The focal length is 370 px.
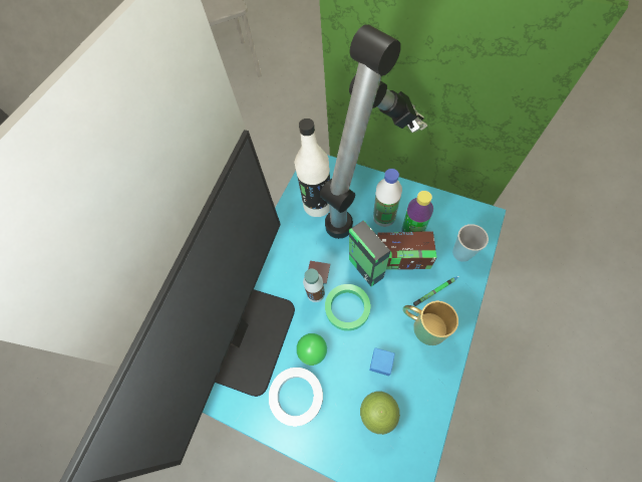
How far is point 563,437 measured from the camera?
4.968ft

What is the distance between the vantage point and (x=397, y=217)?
96.1 cm

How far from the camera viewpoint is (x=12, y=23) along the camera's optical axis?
2.099m

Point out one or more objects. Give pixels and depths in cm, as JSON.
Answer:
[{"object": "bottle", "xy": [387, 199], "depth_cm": 83.5}, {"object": "cup", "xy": [469, 240], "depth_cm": 88.7}]

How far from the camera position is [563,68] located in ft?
2.497

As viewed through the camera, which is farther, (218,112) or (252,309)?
(218,112)

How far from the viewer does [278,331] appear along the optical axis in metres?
0.844

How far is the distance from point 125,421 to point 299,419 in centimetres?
37.5

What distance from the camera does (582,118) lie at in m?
2.197

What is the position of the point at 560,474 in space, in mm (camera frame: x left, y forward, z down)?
(-938, 1461, 914)

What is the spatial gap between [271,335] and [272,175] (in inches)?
57.63

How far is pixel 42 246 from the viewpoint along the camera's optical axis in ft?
2.106

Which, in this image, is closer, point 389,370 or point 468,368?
point 389,370

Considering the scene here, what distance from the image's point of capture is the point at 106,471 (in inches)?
17.82

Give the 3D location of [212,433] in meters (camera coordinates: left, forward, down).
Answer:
(0.468, 1.604, 0.827)

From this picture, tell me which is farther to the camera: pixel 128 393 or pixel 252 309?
pixel 252 309

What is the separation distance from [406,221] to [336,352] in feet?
1.124

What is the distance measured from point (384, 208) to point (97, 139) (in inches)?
23.45
